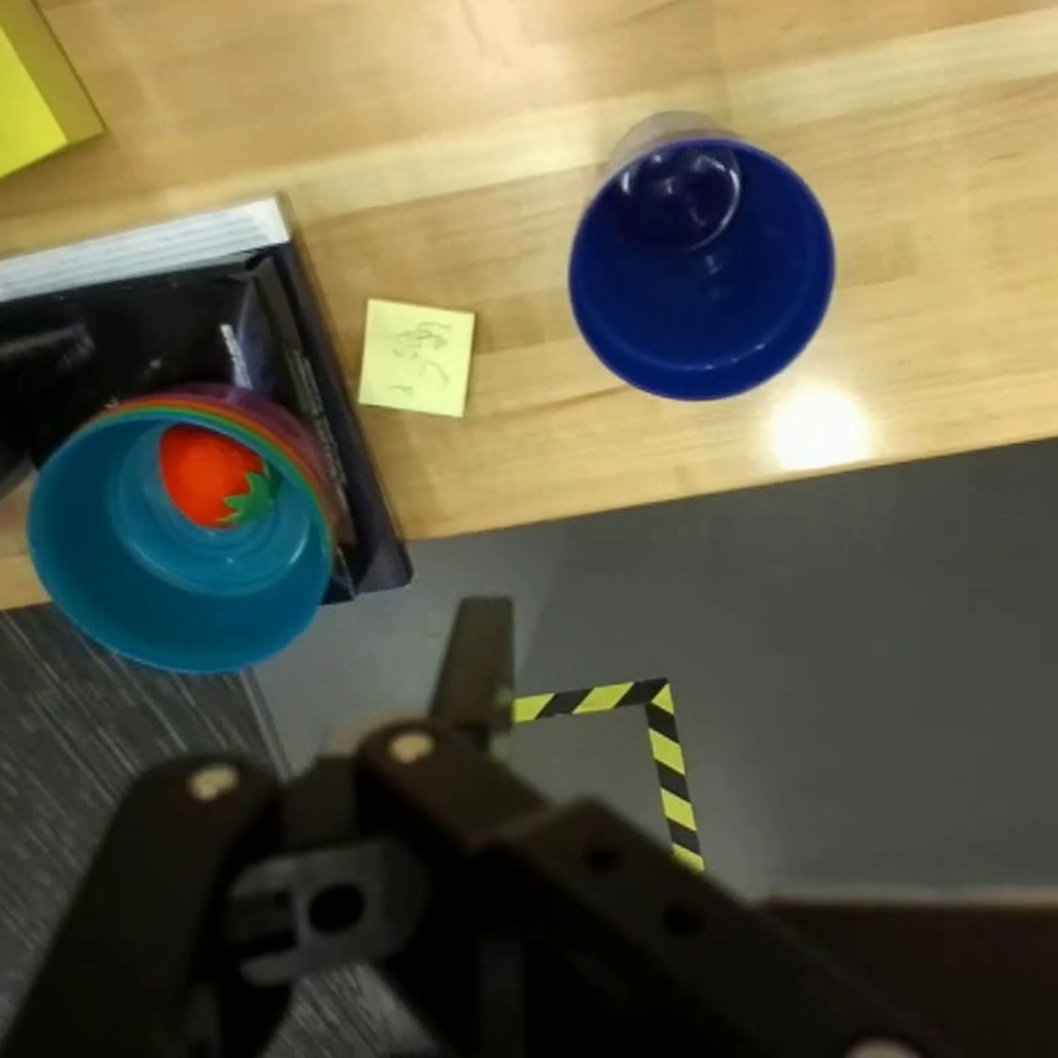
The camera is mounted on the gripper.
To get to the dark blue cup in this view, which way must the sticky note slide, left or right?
right
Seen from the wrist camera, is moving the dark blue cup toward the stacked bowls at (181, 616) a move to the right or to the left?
left
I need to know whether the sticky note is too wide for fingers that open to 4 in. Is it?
no
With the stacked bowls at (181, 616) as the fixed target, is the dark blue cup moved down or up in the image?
down
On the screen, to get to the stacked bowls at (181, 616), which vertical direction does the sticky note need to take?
down
